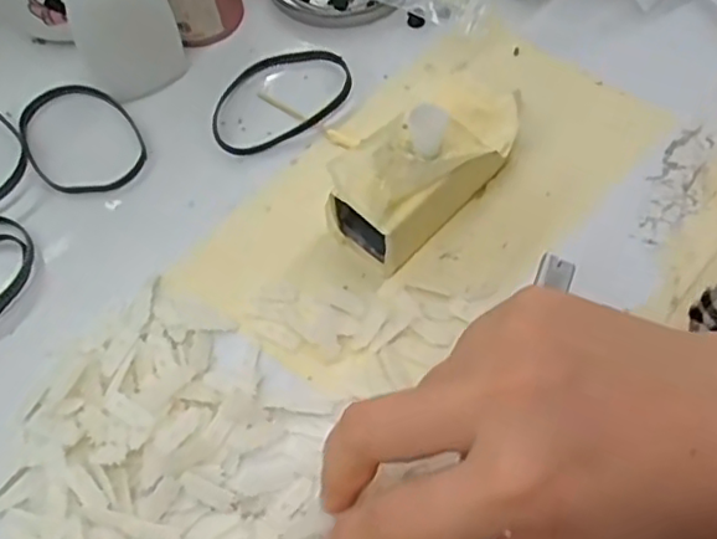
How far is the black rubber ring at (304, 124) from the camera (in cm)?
34.0
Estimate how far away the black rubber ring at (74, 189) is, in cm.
33.3
